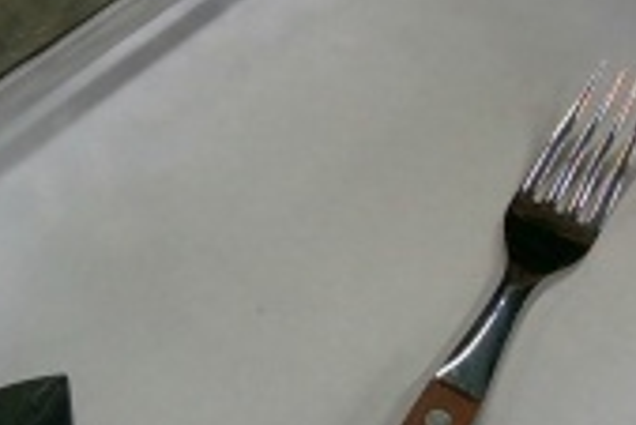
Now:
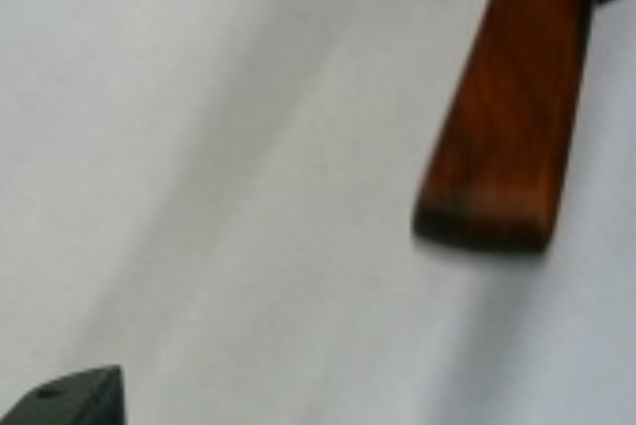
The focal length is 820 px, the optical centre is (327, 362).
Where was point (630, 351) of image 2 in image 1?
out of view
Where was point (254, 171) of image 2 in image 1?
[478, 214]
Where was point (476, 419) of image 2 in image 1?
out of view
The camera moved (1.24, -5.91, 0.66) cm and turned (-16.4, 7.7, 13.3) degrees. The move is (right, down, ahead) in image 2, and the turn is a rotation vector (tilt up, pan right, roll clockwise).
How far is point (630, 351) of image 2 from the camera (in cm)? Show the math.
In image 1: out of view, so can't triangulate
Depth by eye ≈ 19.7 cm
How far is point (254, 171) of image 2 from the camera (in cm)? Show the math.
In image 1: (478, 214)
Lens distortion: small
With the camera's turn undone = (478, 214) rotated by (16.4, -7.7, -13.3) degrees = (306, -65)
Disparity in y = -65 - 171 = -236 px
Pixels from centre = -65 - 362 = -427 px
Depth = (focal length · move down - pixels from centre · move ahead) / disparity = (820 · (-5.91) - (-427) · 0.66) / (-236) = (-4846.2 - (-281.82)) / (-236) = -4564.38 / (-236) = 19.3 cm
